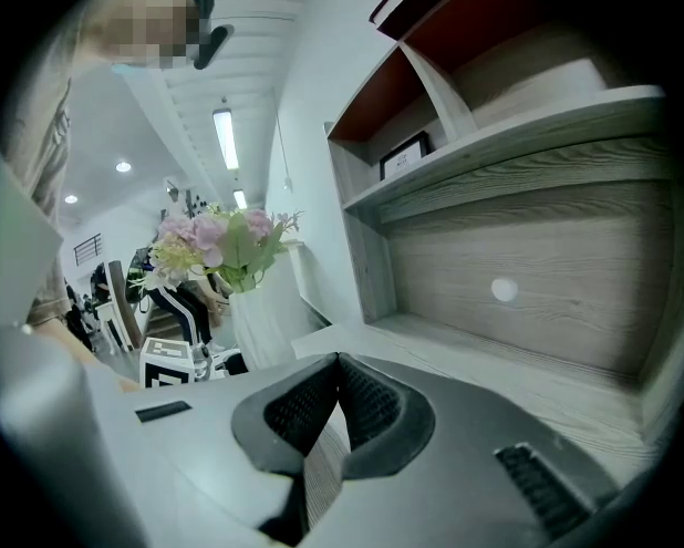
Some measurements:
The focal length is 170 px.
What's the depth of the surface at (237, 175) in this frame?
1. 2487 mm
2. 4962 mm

1

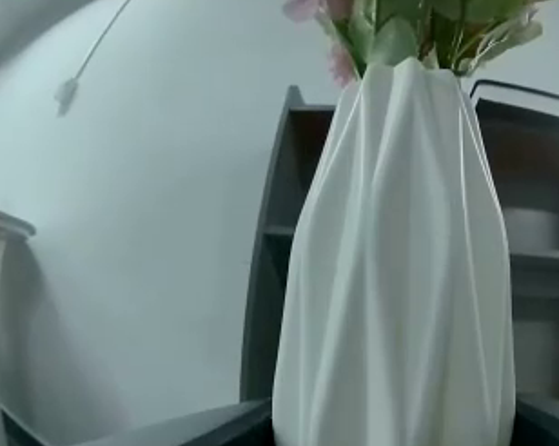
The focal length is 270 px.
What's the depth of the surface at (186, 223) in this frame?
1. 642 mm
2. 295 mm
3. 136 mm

1

